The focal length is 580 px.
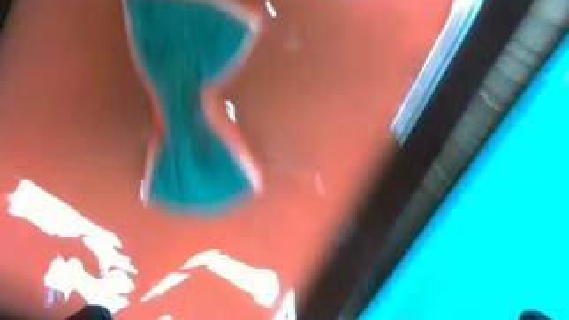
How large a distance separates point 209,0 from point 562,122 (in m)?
0.176

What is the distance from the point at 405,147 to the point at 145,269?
0.450ft

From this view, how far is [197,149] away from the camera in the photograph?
0.237m

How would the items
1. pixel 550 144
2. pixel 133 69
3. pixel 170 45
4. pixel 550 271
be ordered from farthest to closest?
pixel 550 271, pixel 550 144, pixel 133 69, pixel 170 45

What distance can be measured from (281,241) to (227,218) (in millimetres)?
29

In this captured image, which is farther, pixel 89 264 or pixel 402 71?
pixel 89 264

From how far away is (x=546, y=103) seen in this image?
262 mm

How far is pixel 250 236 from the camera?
28.0 centimetres

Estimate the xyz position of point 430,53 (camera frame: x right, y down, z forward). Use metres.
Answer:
(0.065, -0.047, 0.249)

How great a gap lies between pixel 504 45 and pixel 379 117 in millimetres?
64

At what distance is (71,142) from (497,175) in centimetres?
19.9

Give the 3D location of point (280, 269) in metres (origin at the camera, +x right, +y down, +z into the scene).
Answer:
(-0.002, 0.054, 0.289)

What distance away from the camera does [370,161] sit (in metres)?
0.269

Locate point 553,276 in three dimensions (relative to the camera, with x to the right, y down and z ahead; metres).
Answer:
(0.145, 0.063, 0.304)

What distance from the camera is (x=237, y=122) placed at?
0.257 m

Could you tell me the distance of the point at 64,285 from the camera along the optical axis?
0.281 meters

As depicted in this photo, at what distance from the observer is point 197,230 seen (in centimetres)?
27.7

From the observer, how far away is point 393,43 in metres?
0.246

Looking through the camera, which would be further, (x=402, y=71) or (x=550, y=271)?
(x=550, y=271)

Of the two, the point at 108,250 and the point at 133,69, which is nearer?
the point at 133,69

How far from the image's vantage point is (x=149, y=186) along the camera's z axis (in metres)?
0.253

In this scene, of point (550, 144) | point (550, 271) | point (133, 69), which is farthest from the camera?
point (550, 271)

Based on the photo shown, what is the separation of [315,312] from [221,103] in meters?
0.120
